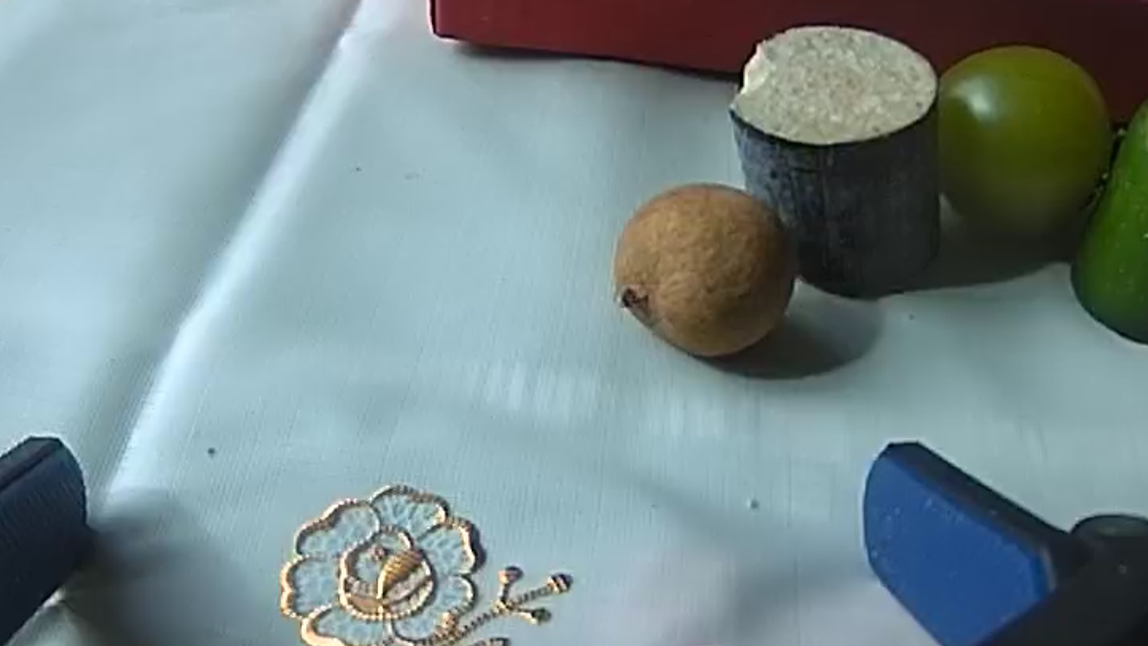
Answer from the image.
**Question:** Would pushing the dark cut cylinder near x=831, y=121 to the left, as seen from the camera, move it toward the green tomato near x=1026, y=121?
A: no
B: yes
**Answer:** A

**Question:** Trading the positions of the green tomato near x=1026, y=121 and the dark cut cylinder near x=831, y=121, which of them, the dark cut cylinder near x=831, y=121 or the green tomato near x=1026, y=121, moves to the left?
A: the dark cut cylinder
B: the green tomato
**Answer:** B

